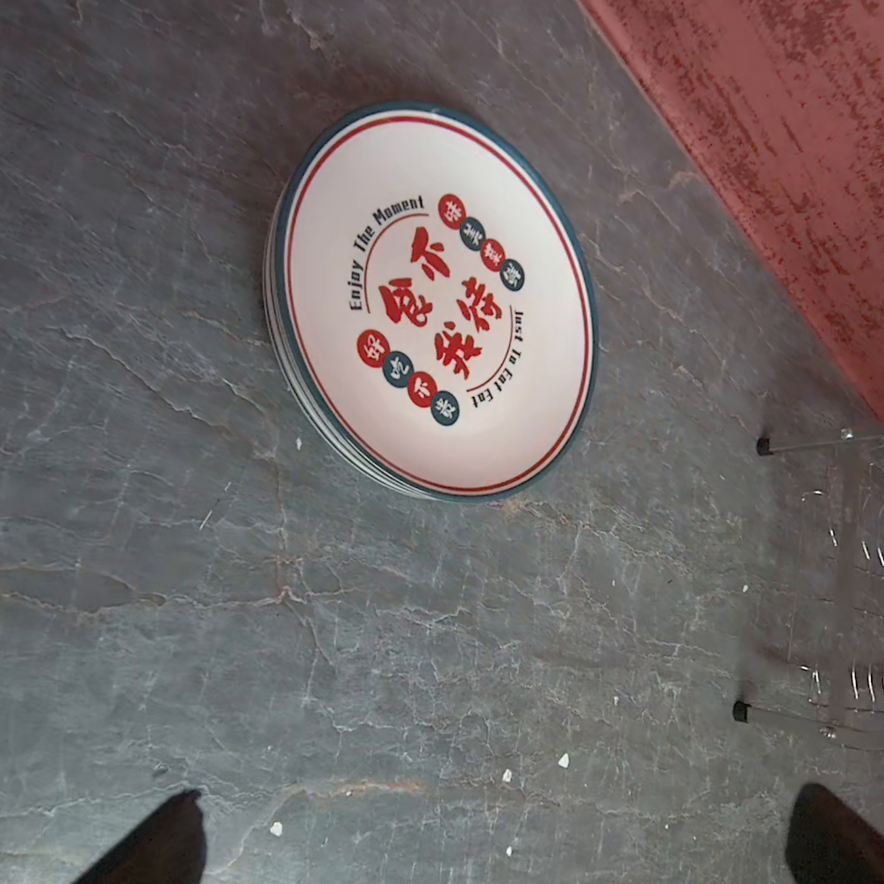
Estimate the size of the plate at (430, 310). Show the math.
Actual size ≈ 19.7 cm
Opposite edges: (431, 106), (431, 496)
Apparent size = 496 - 106 = 390 px
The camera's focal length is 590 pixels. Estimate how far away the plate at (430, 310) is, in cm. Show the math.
Depth = focal length × actual size / apparent size = 590 × 19.7 / 390 = 29.8 cm
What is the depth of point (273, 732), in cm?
29.9
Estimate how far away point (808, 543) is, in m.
0.612
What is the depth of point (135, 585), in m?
0.268
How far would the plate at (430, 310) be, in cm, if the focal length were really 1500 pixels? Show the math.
Depth = focal length × actual size / apparent size = 1500 × 19.7 / 390 = 75.8 cm
